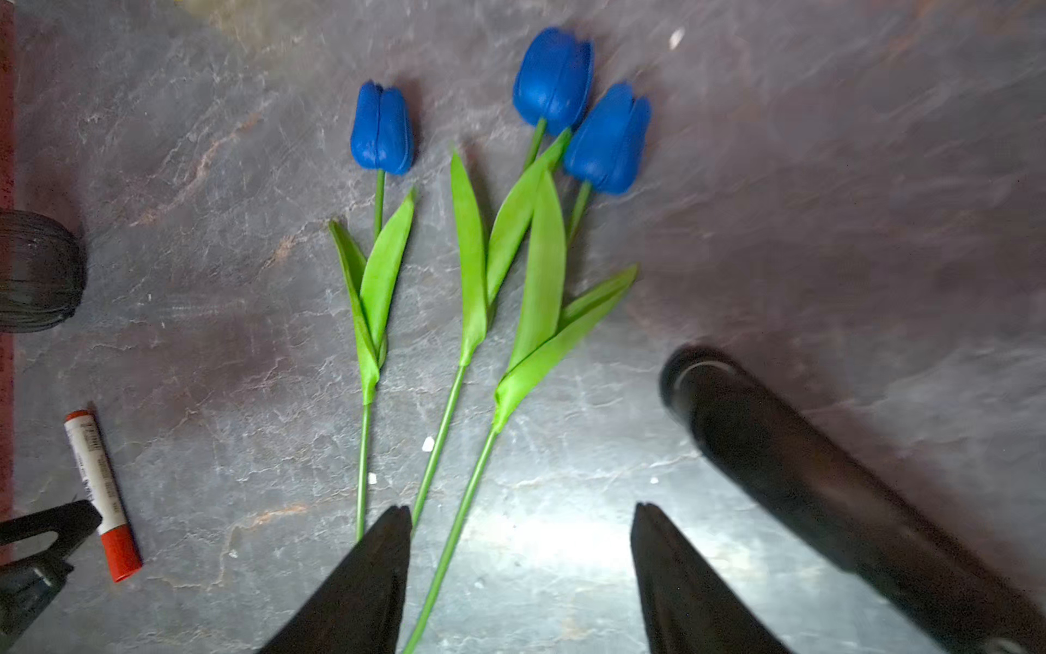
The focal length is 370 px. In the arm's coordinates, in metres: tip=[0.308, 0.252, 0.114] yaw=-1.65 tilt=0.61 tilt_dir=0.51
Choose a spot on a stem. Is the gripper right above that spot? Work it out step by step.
Stem: pixel (492, 437)
Spot straight below the gripper: (588, 432)
Gap right in the image ≈ -0.051 m
Gap up in the image ≈ -0.005 m
Image right, in the arm's axes = (cos(yaw), sin(yaw)) = (cos(-1.65), sin(-1.65)) = (-0.079, -0.997)
Image up, in the arm's axes = (-sin(yaw), cos(yaw)) = (0.997, -0.079)
Move = gap right × image right + gap up × image up = -0.051 × (-0.079, -0.997) + (-0.005) × (0.997, -0.079) = (-0.001, 0.051) m
Target = tip + move = (0.308, 0.252) + (-0.001, 0.051) = (0.307, 0.303) m
Length of the move = √((-0.001)² + 0.051²) = 0.051 m
Lined up (within 0.02 m)? 0.051 ≥ 0.02, so no
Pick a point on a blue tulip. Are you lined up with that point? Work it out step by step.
Blue tulip: pixel (383, 137)
Spot straight below the gripper: (588, 432)
Gap right in the image ≈ -0.106 m
Gap up in the image ≈ 0.147 m
Image right, in the arm's axes = (cos(yaw), sin(yaw)) = (cos(-1.65), sin(-1.65)) = (-0.079, -0.997)
Image up, in the arm's axes = (-sin(yaw), cos(yaw)) = (0.997, -0.079)
Move = gap right × image right + gap up × image up = -0.106 × (-0.079, -0.997) + 0.147 × (0.997, -0.079) = (0.155, 0.094) m
Target = tip + move = (0.308, 0.252) + (0.155, 0.094) = (0.463, 0.346) m
Length of the move = √(0.155² + 0.094²) = 0.181 m
Lined up (within 0.02 m)? 0.181 ≥ 0.02, so no
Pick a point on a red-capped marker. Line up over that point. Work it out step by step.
Red-capped marker: pixel (81, 428)
Spot straight below the gripper: (588, 432)
Gap right in the image ≈ -0.440 m
Gap up in the image ≈ -0.034 m
Image right, in the arm's axes = (cos(yaw), sin(yaw)) = (cos(-1.65), sin(-1.65)) = (-0.079, -0.997)
Image up, in the arm's axes = (-sin(yaw), cos(yaw)) = (0.997, -0.079)
Move = gap right × image right + gap up × image up = -0.440 × (-0.079, -0.997) + (-0.034) × (0.997, -0.079) = (0.001, 0.441) m
Target = tip + move = (0.308, 0.252) + (0.001, 0.441) = (0.309, 0.693) m
Length of the move = √(0.001² + 0.441²) = 0.441 m
Already lined up (within 0.02 m)? 0.441 ≥ 0.02, so no
